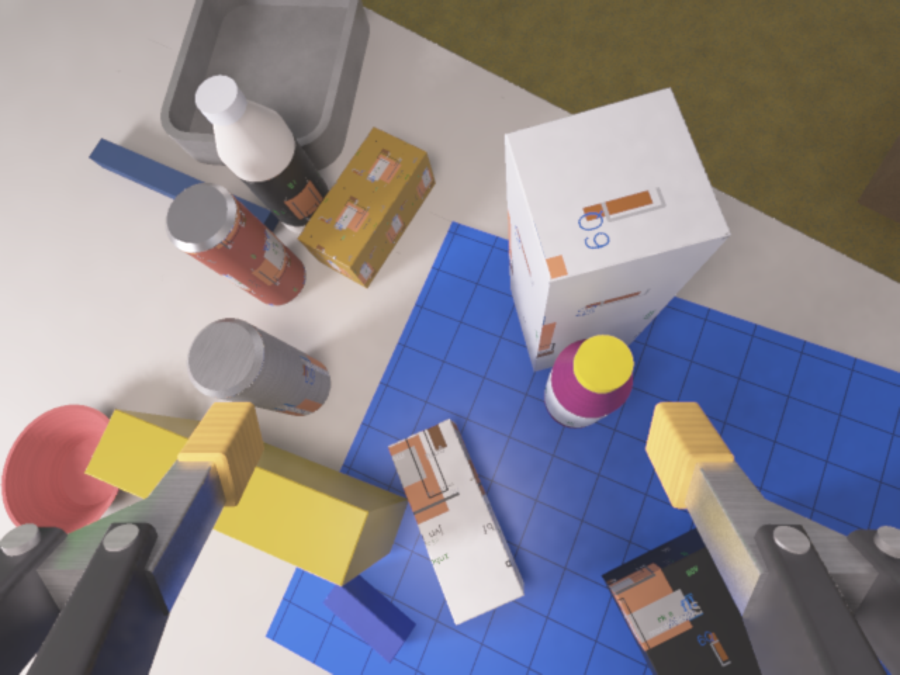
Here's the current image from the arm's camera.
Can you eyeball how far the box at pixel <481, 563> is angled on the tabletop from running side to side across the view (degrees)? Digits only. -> 67
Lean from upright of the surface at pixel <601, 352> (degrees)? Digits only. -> 90
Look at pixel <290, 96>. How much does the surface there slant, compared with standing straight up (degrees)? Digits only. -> 90
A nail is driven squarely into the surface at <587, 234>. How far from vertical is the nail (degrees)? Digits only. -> 0
